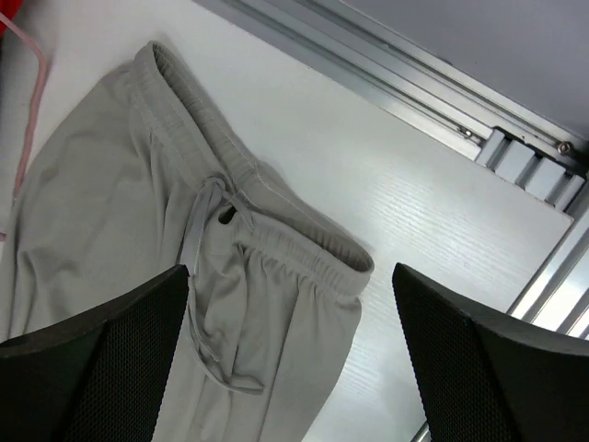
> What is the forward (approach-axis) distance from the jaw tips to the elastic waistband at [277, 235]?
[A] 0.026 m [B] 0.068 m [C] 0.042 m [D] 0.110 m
[D]
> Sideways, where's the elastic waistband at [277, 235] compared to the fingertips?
0.010 m left
